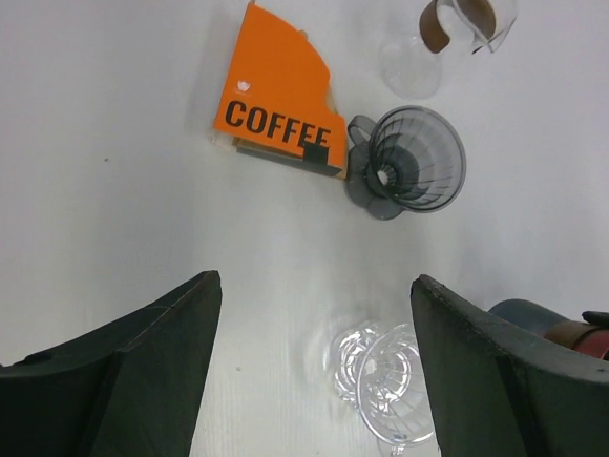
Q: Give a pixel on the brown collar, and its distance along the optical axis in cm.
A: x=462, y=23, 38.4 cm
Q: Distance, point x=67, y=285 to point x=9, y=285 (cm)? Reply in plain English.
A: Straight-line distance, point x=67, y=285 to point x=9, y=285: 4.6 cm.
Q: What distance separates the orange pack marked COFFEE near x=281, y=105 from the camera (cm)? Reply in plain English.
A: The orange pack marked COFFEE near x=281, y=105 has a depth from the camera of 38.7 cm.
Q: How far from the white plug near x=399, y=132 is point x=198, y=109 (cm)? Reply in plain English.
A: I can't spot any white plug.
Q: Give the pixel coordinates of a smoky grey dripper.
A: x=416, y=159
